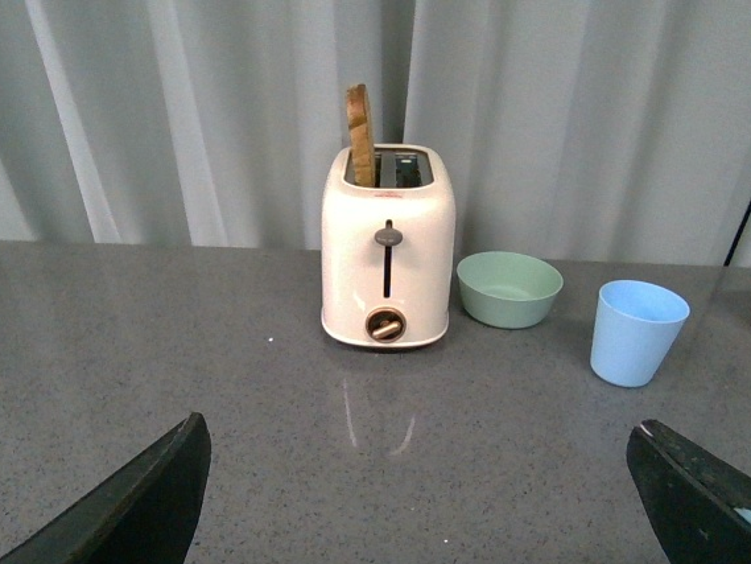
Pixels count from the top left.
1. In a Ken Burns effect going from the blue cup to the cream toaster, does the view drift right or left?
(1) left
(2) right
(1) left
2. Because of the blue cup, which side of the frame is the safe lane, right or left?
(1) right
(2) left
(2) left
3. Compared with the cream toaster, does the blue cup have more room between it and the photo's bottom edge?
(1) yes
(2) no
(2) no
